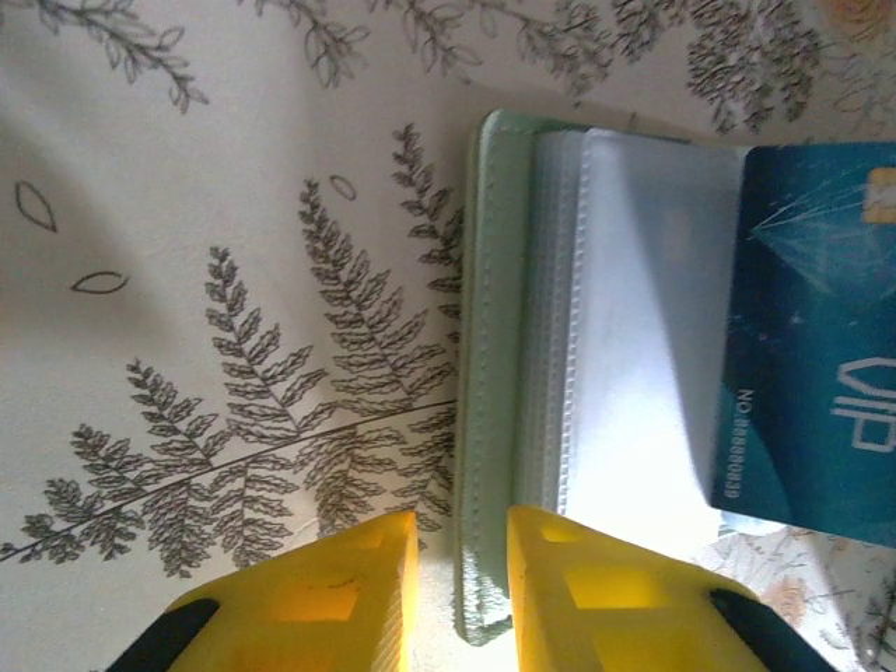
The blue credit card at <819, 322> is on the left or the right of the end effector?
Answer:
Easy: right.
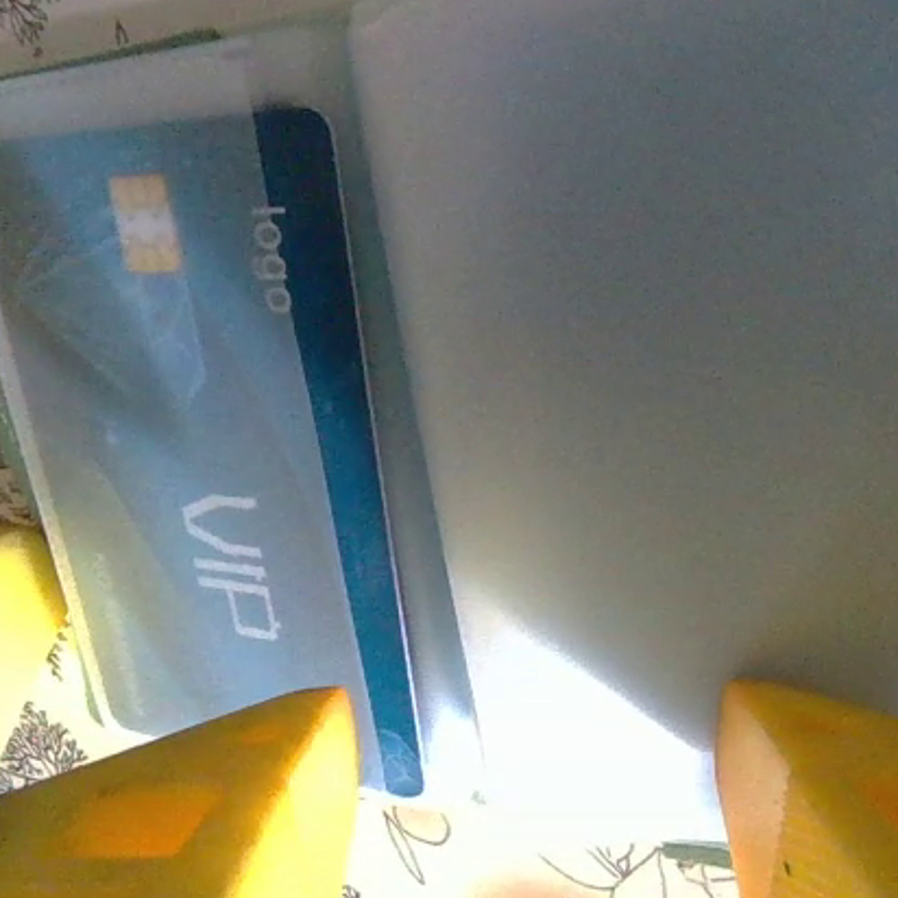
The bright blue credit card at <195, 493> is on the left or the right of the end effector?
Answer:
Easy: left.
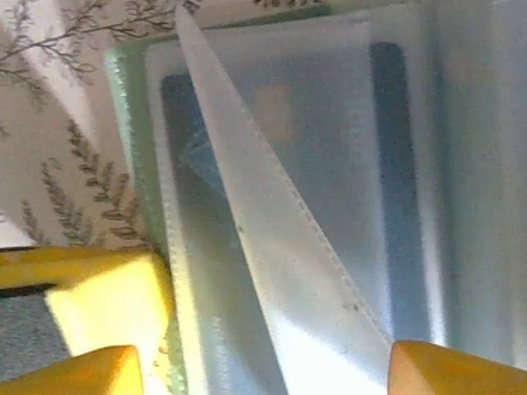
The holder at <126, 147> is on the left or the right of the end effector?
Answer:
Easy: left.
